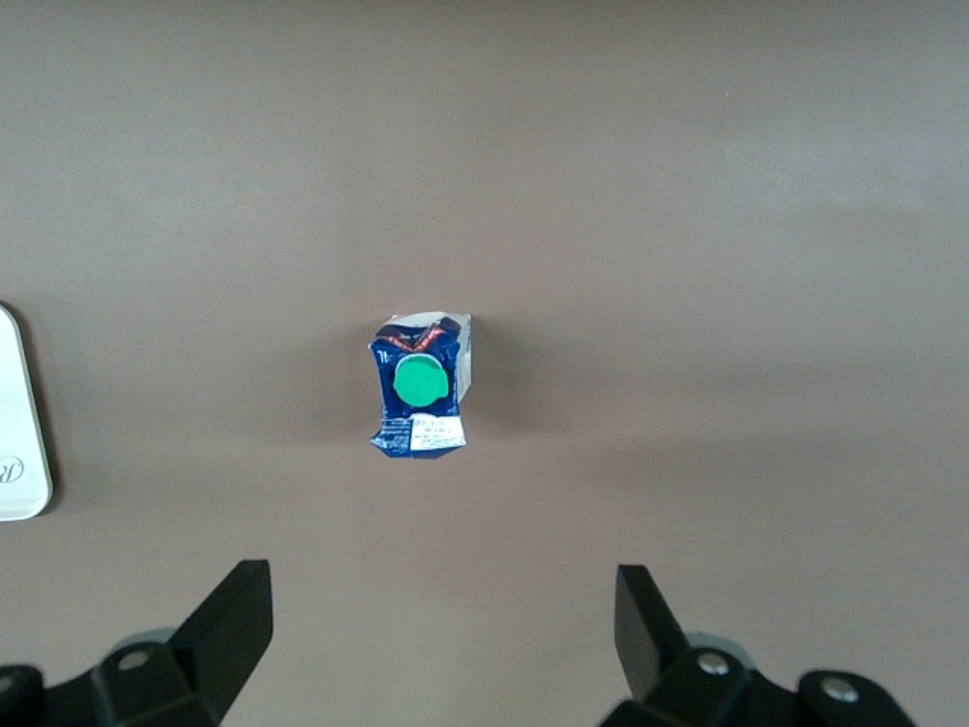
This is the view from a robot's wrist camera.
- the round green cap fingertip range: 21.6 cm
